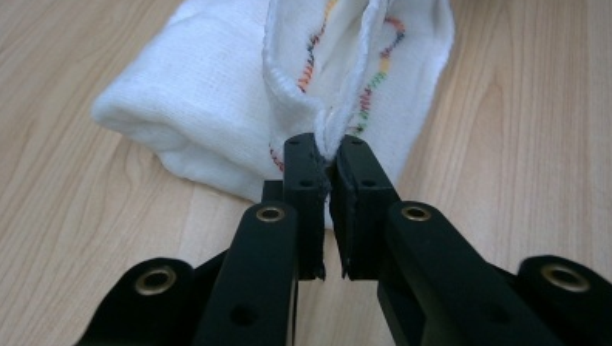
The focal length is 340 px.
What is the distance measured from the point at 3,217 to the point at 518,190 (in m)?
0.235

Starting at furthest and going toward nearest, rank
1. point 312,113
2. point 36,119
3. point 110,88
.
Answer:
point 36,119 > point 110,88 > point 312,113

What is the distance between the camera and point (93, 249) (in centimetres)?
14.7

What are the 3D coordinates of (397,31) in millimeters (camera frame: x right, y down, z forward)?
(44, -68, 162)

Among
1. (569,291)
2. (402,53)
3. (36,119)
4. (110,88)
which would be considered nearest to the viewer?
(569,291)

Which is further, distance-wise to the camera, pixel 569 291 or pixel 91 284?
pixel 91 284

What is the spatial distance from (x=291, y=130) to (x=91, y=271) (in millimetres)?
109

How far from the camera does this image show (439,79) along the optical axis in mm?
165

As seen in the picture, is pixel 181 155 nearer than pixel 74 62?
Yes

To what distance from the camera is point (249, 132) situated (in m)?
0.129

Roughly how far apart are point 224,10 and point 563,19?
0.170 meters

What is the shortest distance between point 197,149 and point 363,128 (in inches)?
2.77

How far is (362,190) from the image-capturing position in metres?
0.079

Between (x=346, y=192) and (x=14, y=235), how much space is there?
16.5 centimetres

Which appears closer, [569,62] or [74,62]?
[569,62]

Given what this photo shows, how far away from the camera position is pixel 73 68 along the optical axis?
0.199 metres

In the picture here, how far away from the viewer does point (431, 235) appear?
68 millimetres

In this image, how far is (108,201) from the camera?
6.16 inches

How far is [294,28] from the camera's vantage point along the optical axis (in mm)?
113

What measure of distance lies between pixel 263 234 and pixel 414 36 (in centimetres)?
13.8

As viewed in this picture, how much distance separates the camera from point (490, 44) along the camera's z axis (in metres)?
0.171

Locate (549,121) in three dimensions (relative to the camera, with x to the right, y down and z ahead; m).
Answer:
(0.108, -0.023, 0.150)

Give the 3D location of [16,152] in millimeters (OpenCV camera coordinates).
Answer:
(-156, -11, 176)
